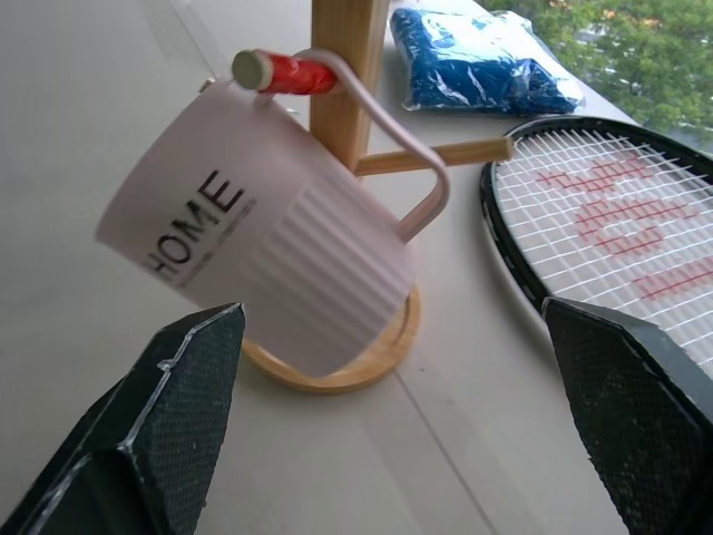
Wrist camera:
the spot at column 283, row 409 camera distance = 0.23 m
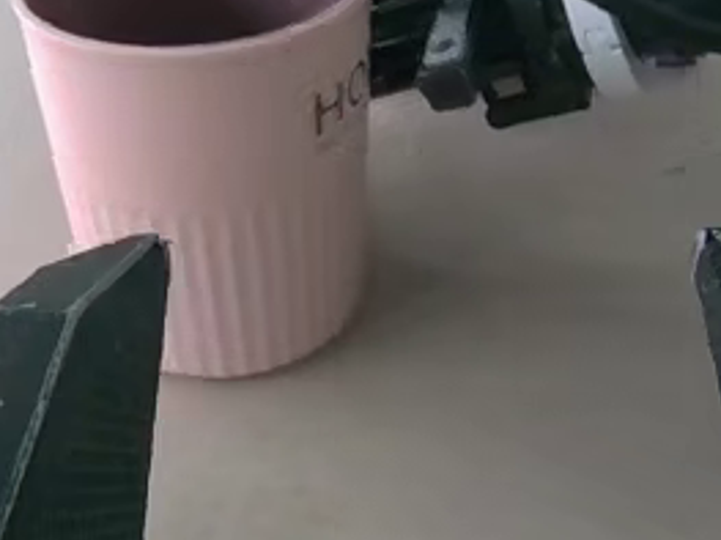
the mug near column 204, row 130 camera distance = 0.22 m
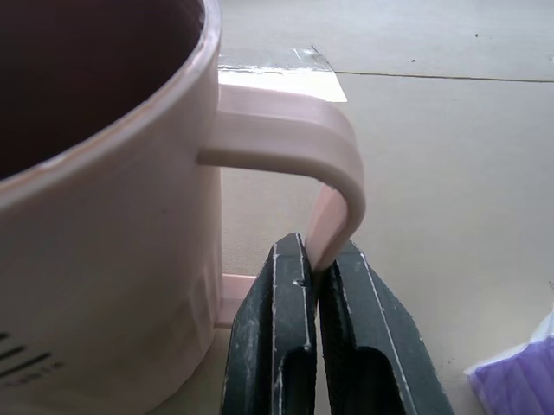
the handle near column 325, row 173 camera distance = 0.06 m
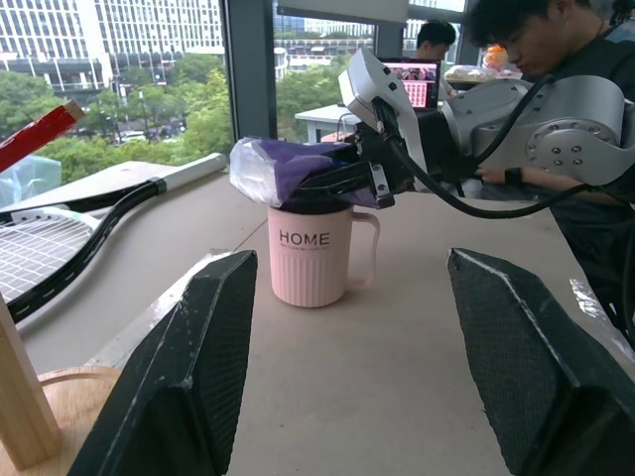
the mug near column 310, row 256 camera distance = 0.33 m
